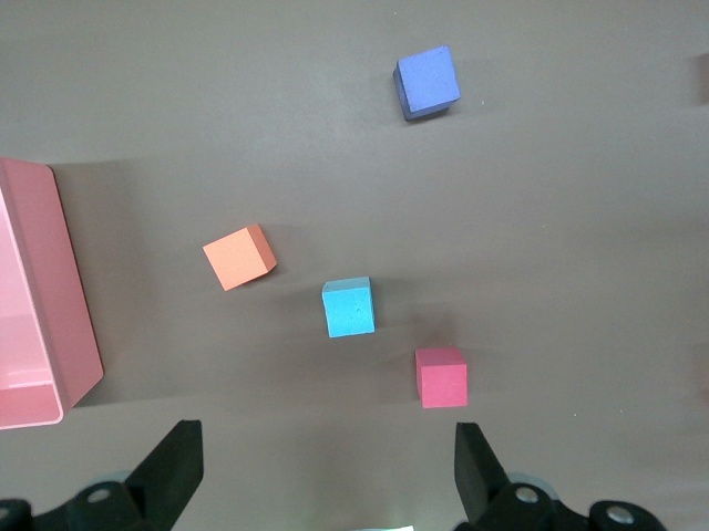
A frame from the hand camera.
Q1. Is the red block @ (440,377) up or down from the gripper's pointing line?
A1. down

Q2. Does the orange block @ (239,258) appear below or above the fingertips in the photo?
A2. above

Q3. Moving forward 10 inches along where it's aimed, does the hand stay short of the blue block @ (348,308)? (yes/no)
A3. yes

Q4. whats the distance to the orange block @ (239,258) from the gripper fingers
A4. 15.1 inches

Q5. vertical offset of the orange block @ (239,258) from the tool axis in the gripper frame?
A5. up 1.8 inches

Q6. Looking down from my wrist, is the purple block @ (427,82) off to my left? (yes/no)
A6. no

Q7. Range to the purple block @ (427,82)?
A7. 18.9 inches

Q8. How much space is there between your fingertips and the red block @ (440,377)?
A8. 16.1 inches

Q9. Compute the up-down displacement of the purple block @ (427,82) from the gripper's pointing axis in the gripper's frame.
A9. up 9.6 inches

